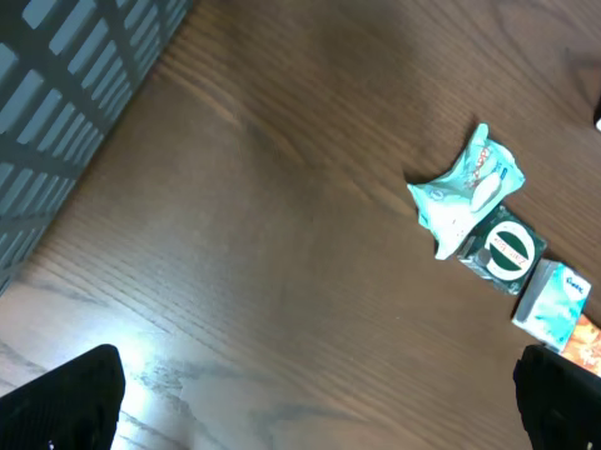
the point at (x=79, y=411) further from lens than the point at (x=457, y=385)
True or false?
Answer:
False
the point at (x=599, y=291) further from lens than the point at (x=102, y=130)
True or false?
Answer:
True
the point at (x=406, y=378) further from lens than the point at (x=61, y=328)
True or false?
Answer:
True
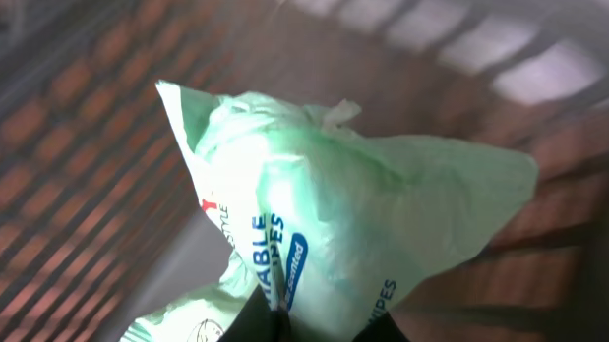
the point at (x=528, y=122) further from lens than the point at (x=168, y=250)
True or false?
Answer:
False
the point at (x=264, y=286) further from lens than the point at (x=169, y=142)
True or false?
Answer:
False
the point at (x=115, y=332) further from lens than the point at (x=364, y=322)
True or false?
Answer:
True
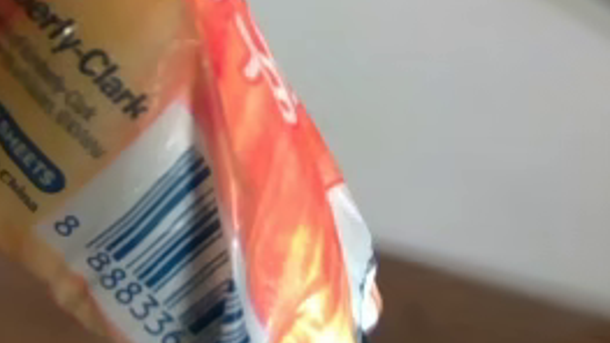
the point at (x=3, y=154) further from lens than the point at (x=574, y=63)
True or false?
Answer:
False
